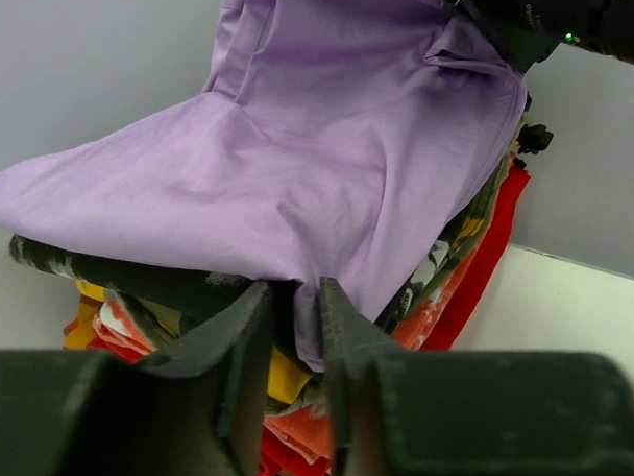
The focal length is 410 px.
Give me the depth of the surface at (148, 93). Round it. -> about 34 cm
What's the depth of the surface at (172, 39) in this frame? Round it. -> about 34 cm
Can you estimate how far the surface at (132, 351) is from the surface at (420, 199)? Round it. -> about 19 cm
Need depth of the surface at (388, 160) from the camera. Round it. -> about 19 cm
